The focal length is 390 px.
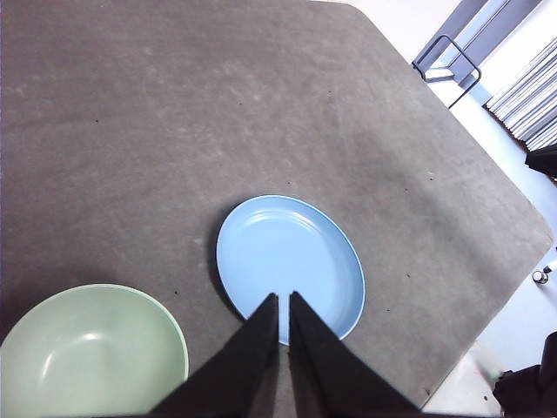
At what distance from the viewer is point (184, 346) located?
34.9 centimetres

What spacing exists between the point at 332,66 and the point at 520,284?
55.9 cm

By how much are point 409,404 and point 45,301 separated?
1.073 ft

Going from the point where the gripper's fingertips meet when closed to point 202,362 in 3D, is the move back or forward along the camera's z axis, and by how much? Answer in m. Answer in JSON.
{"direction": "forward", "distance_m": 0.270}

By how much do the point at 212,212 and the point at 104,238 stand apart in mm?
129

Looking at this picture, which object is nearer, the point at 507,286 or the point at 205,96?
the point at 205,96

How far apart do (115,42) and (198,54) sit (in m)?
0.131

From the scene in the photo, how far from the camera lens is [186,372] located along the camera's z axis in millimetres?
343

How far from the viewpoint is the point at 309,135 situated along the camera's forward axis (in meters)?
0.678

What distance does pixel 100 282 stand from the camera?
39.3cm

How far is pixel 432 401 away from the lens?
0.483 meters

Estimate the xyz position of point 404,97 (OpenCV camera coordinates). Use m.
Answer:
(0.277, -0.262, 0.923)

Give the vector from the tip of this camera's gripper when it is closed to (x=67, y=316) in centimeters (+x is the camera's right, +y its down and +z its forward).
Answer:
(-18.6, 6.2, 21.5)

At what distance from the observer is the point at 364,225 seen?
0.610 m

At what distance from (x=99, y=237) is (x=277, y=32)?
0.595 m

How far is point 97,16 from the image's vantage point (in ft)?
1.987

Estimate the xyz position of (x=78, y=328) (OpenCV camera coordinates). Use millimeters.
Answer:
(-182, 105, 350)

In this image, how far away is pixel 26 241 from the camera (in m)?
0.381

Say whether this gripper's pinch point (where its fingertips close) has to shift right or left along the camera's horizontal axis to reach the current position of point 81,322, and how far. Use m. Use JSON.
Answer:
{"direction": "left", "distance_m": 0.181}

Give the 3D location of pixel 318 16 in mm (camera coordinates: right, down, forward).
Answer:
(82, -465, 958)

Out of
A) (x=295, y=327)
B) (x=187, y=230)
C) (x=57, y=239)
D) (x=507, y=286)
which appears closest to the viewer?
(x=295, y=327)

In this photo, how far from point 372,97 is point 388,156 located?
0.559 ft

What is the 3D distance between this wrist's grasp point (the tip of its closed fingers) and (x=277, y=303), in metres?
0.006

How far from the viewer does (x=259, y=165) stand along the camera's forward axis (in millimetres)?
584

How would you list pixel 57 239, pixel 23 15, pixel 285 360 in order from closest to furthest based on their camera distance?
pixel 57 239, pixel 285 360, pixel 23 15

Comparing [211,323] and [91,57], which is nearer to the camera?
[211,323]
